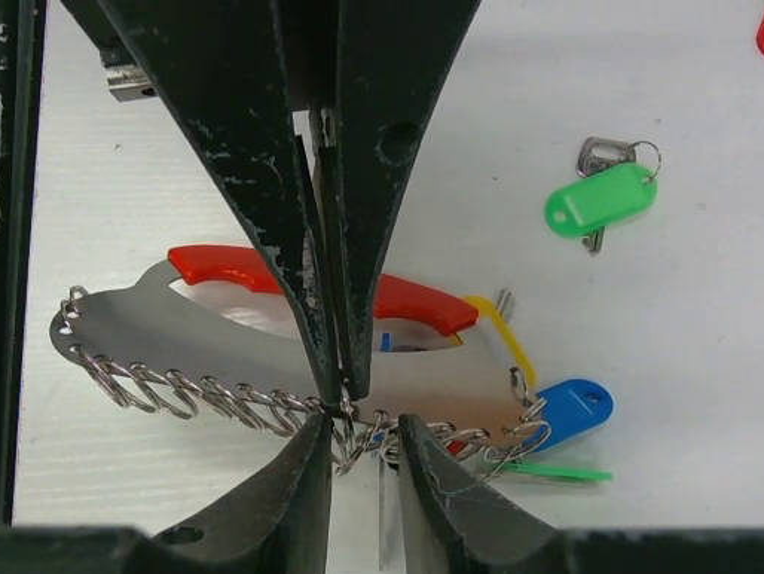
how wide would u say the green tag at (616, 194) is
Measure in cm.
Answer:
It measures about 2.2 cm.
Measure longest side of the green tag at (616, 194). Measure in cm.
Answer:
About 4.8 cm.
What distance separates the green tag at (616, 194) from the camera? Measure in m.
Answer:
Somewhere near 0.238 m.
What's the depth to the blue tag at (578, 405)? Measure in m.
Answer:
Its depth is about 0.217 m.
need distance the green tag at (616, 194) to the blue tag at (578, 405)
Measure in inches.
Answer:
It's about 3.6 in.
